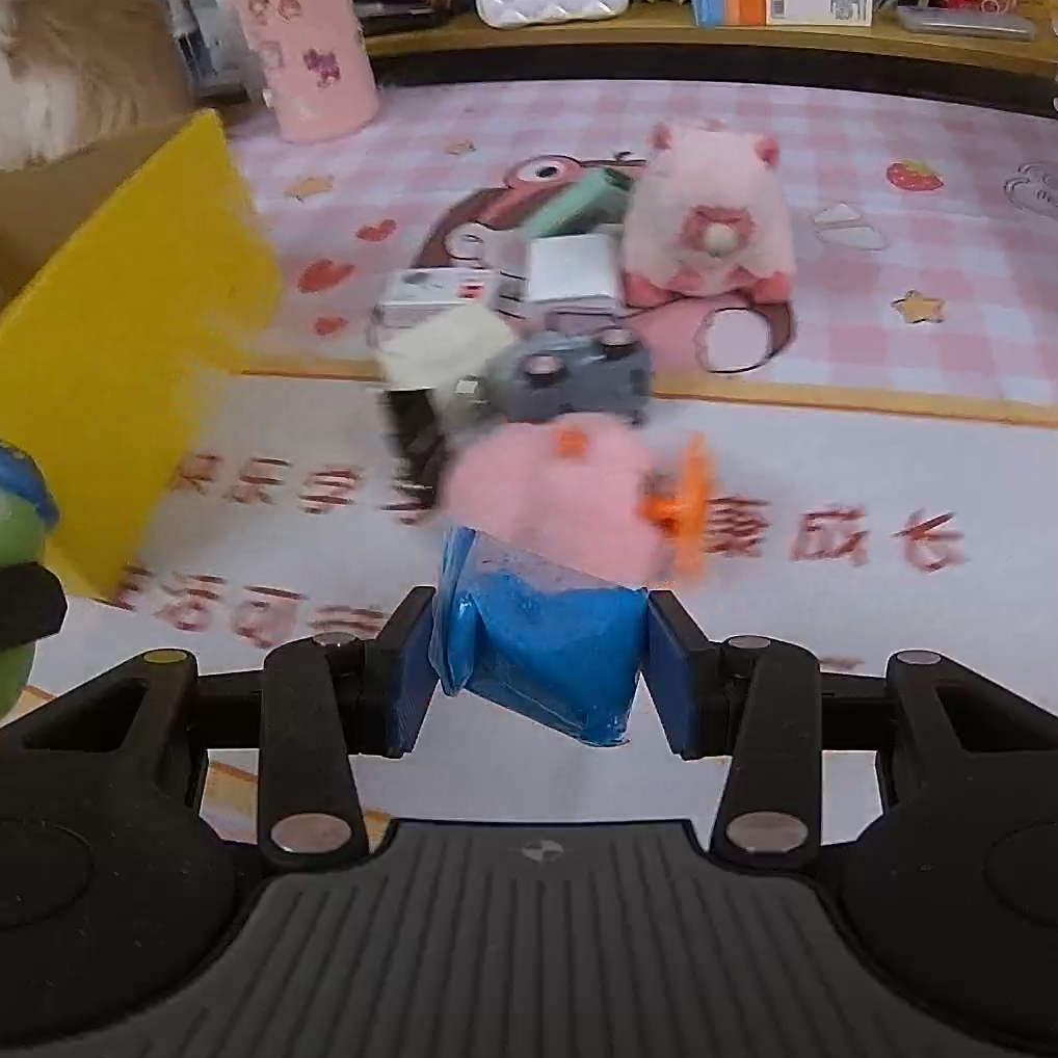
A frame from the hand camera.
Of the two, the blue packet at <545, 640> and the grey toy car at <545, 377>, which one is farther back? the grey toy car
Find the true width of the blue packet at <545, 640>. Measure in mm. 34 millimeters
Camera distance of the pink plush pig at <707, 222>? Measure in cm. 30 centimeters
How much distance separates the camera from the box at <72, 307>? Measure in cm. 26 centimeters
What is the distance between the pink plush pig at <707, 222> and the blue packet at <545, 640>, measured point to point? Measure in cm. 22 centimeters
